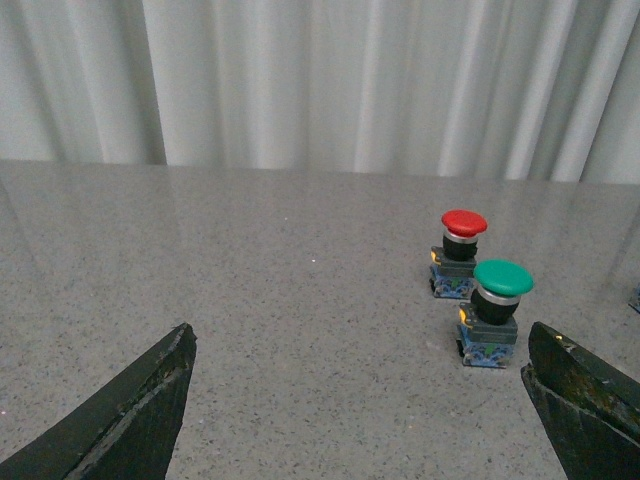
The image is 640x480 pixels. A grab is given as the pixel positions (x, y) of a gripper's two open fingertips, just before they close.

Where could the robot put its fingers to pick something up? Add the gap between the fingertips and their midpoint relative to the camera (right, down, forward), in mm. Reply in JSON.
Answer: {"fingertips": [[450, 295], [539, 322]], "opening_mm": 61, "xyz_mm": [124, 45, 284]}

